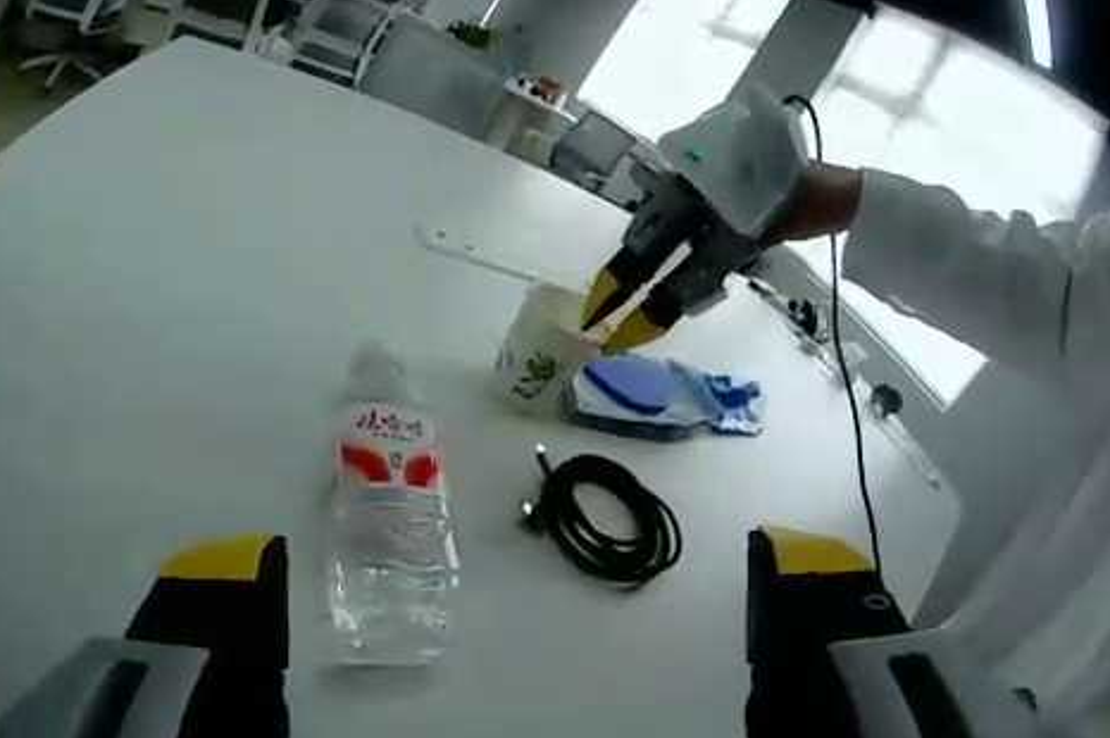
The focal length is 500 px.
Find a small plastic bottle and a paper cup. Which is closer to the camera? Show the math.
Small plastic bottle: pixel (394, 567), depth ≈ 18.1 cm
Paper cup: pixel (546, 348), depth ≈ 35.1 cm
Depths: 18.1 < 35.1
Closer: small plastic bottle
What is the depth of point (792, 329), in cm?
143.1
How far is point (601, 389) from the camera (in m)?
0.457
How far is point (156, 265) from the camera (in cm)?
27.9
